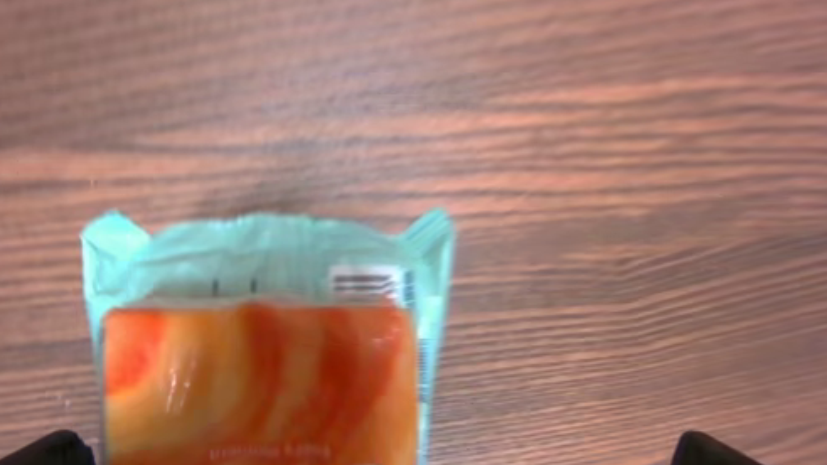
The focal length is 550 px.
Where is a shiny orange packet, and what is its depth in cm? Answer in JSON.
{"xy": [261, 391], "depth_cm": 8.9}
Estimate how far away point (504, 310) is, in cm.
22.9
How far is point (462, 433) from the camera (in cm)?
23.1
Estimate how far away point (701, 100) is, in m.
0.232
